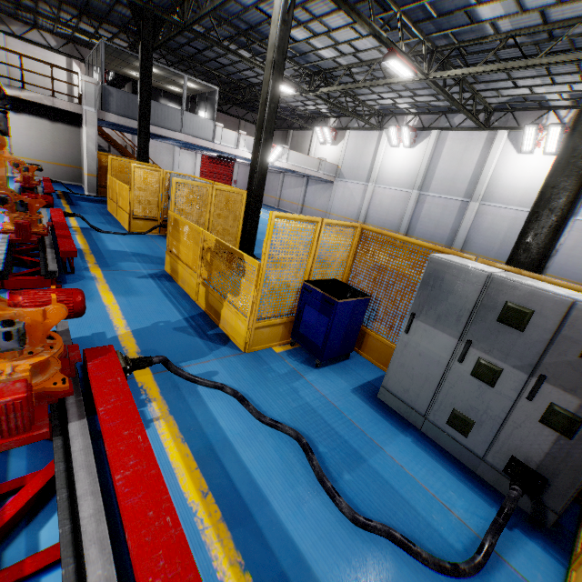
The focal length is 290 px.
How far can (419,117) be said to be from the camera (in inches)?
794

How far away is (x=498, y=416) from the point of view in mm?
3119

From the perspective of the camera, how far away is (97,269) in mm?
6559

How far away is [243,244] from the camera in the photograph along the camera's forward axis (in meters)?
9.88

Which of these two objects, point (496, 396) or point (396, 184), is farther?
point (396, 184)

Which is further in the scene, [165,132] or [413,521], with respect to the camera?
[165,132]

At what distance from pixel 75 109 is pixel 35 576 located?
1846cm

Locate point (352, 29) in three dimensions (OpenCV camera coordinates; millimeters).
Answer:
(2543, -10830, 12055)

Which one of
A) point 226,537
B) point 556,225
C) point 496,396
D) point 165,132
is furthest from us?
point 165,132

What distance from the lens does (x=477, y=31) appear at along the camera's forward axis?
10578 mm

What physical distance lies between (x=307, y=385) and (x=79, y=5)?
2298 centimetres

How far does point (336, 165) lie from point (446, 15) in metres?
15.9

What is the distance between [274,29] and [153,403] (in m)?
9.69

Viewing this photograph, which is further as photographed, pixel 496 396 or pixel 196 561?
pixel 496 396

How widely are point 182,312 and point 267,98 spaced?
6.77 meters

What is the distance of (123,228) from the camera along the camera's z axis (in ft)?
34.1

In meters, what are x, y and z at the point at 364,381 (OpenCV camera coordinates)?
(1.16, 1.43, 4.61)

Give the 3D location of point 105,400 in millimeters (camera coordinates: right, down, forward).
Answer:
(-1585, 934, 2480)

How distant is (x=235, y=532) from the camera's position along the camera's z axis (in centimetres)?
230

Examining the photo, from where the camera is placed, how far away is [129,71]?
17.9 metres

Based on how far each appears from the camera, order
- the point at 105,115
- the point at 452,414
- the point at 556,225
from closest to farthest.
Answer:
the point at 452,414, the point at 556,225, the point at 105,115

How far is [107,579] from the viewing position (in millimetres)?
1623

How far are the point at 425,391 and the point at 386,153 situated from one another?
22739 millimetres
